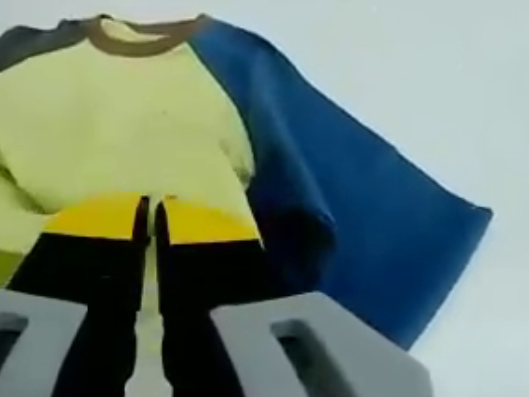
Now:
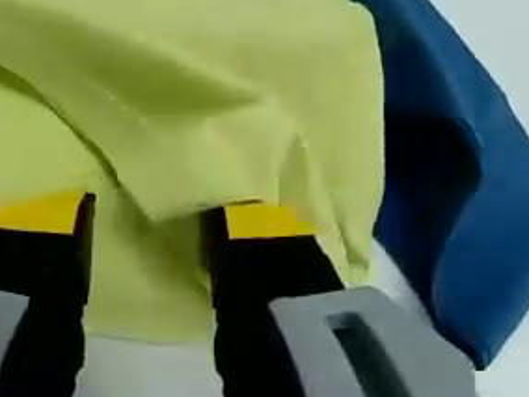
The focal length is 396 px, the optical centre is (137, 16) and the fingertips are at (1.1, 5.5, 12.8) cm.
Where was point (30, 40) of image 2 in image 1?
[1, 217]
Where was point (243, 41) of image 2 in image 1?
[154, 182]
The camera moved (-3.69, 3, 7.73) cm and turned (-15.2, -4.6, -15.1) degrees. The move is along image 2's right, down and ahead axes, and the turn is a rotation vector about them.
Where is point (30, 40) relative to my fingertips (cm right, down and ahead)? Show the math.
Same point in image 1: (1, 217)
Lens distortion: too large to triangulate
Depth by eye ≈ 16.6 cm
Right of the camera = (x - centre x) × depth / focal length = (30 - 137) × 16.6 / 396 = -4.5 cm
Down from the camera = (y - centre y) × depth / focal length = (40 - 16) × 16.6 / 396 = 1.0 cm
From the fingertips = (right, down, depth) - fingertips = (-4.5, 1.0, 16.6) - (1.1, 5.5, 12.8) = (-5.6, -4.5, 3.8) cm
If I closed now, would that point be between the fingertips? no
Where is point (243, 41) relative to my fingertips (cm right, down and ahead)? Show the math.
Same point in image 1: (154, 182)
Lens distortion: noticeable, but triangulation still works here
Corrected for the turn = (154, 182) rotated by (15.2, 4.6, 15.1) degrees = (156, 73)
Disparity in x = 156 - 243 = -87 px
Pixels from centre = 156 - 137 = 19 px
Depth = (focal length × move right - pixels from centre × move ahead) / disparity = (396 × (-3.69) - 19 × 7.73) / (-87) = (-1461.24 - 146.87) / (-87) = -1608.11 / (-87) = 18.5 cm
Right of the camera ≈ 5.1 cm
Down from the camera ≈ 1.2 cm
From the fingertips = (right, down, depth) - fingertips = (5.1, 1.2, 18.5) - (1.1, 5.5, 12.8) = (4.0, -4.3, 5.7) cm
If I closed now, would that point be between the fingertips? no
